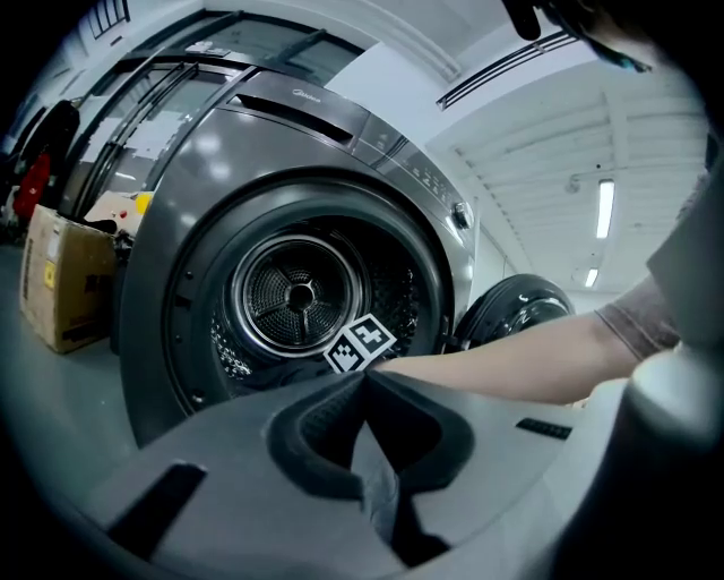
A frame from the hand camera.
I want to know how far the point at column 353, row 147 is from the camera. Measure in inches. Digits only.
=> 7.8
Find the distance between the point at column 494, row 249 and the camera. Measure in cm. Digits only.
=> 268.7
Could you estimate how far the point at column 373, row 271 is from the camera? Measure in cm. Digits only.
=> 72.6
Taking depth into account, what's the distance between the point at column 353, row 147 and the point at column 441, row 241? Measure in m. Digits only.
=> 0.218
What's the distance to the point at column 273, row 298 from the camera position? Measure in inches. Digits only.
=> 23.5
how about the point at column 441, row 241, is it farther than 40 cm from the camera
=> Nope.
